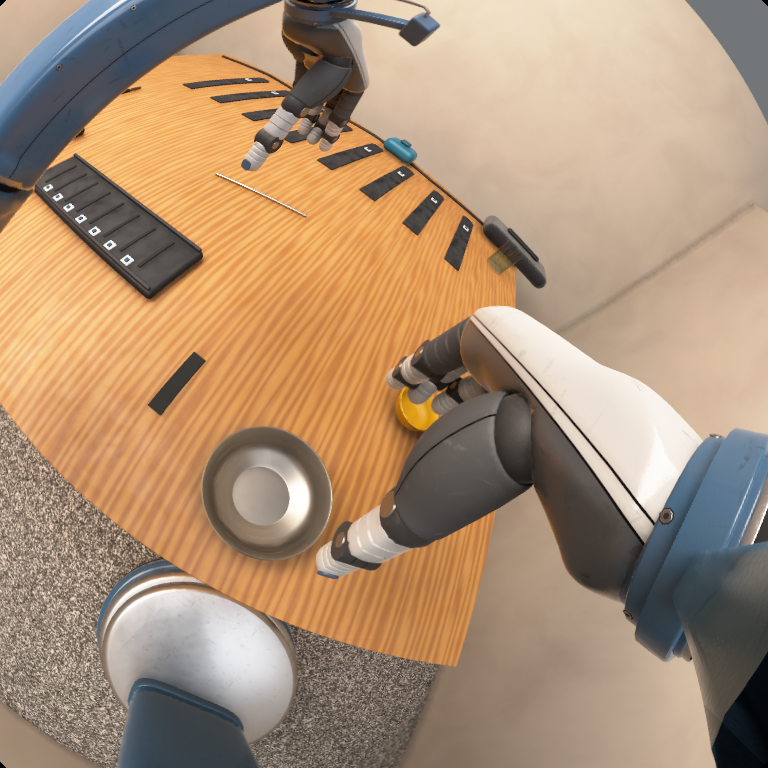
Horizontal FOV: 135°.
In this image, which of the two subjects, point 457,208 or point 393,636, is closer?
point 393,636

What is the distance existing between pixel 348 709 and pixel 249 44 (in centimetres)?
342.2

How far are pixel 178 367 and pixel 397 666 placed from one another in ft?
4.518

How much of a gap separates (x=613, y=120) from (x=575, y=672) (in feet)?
7.674

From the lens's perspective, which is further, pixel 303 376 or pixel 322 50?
pixel 303 376

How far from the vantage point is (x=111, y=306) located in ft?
1.204

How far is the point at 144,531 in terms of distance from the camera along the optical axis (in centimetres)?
29.4

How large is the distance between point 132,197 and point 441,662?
103.0cm

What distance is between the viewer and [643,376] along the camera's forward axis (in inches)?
46.44

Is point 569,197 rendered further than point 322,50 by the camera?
Yes

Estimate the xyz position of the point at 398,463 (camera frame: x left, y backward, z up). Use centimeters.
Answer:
(-2.5, -55.7, -13.9)

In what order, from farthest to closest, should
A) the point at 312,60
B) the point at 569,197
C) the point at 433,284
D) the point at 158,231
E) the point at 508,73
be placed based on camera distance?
the point at 569,197
the point at 508,73
the point at 433,284
the point at 158,231
the point at 312,60

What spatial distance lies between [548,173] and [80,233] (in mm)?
1886

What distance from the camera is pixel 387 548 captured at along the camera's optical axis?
0.141 meters

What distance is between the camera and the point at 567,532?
72mm

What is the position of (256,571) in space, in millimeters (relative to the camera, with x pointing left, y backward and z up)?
(167, -354, -245)

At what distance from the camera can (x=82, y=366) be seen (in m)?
0.314

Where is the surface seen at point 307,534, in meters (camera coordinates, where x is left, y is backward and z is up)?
(0.099, -0.382, -0.195)

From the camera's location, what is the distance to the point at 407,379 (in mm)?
248

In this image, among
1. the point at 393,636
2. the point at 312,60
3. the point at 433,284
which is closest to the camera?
the point at 312,60

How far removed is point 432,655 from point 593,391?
57.6 centimetres

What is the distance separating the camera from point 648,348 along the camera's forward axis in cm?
122.3

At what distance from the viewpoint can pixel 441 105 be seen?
4.010ft
